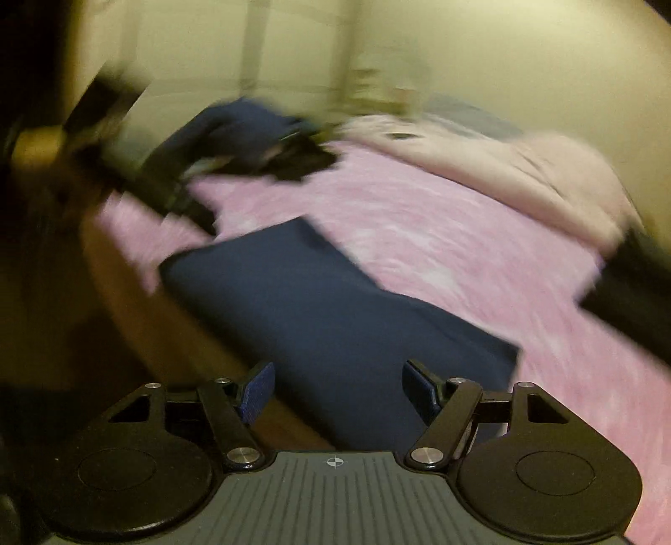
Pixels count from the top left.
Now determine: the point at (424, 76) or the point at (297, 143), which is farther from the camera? point at (424, 76)
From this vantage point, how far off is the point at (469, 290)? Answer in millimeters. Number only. 448
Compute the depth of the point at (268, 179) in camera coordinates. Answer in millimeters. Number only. 689
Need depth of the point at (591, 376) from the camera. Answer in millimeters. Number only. 318
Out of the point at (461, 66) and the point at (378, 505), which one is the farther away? point at (461, 66)
